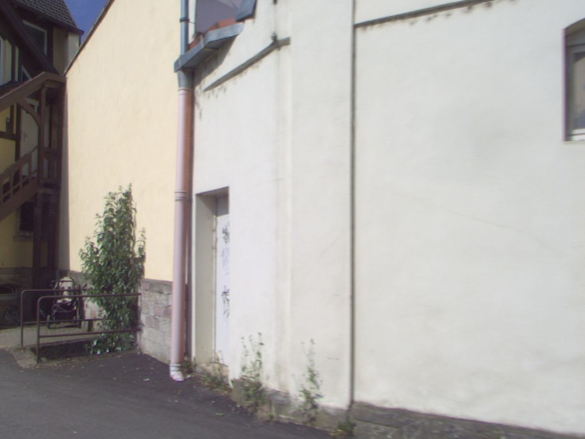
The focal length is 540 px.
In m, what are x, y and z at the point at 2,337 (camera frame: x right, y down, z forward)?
(-5.37, 2.08, 9.47)

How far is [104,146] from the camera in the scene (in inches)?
417

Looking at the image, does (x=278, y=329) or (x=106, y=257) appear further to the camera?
(x=106, y=257)

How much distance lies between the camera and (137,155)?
8.68 meters

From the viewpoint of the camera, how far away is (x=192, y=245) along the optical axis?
6.58m

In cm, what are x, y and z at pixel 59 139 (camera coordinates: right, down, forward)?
(-673, -222, 1512)

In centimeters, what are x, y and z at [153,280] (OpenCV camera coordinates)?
(-204, 85, 770)

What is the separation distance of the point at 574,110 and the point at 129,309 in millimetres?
6093

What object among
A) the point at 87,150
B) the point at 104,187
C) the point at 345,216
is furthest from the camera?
the point at 87,150

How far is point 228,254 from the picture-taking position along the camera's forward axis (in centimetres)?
640

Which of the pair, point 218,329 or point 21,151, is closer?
point 218,329

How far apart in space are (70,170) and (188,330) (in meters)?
8.60

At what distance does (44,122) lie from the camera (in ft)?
44.9

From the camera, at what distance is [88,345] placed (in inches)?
350

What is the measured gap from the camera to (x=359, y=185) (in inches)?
184

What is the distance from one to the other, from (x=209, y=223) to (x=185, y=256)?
1.62ft

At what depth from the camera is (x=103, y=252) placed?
31.4 feet

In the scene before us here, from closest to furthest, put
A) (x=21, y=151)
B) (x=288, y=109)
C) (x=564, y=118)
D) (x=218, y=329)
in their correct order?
(x=564, y=118) → (x=288, y=109) → (x=218, y=329) → (x=21, y=151)

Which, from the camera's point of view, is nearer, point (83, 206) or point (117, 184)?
point (117, 184)

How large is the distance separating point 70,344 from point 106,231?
1.94 m

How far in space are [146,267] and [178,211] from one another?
1949 millimetres

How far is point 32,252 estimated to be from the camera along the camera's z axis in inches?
574

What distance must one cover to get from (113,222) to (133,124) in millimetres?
1625
